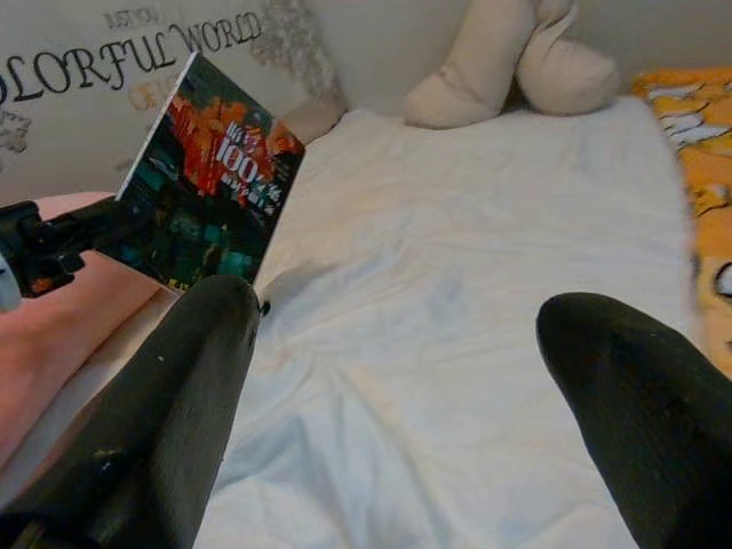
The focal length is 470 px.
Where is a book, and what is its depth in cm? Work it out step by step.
Pixel: (209, 180)
Endpoints: (142, 149), (278, 217)
Span in pixels = sqrt((278 - 142)^2 + (217 - 149)^2) = 152 px
Physical span: about 14.2 cm
Distance = focal length * physical span / span in pixels = 470 * 14.2 / 152 = 43.9 cm
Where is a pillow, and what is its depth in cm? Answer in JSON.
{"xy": [89, 69], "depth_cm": 74.8}
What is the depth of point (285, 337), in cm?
47.2
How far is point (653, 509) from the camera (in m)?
0.070
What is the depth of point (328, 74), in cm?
132.0
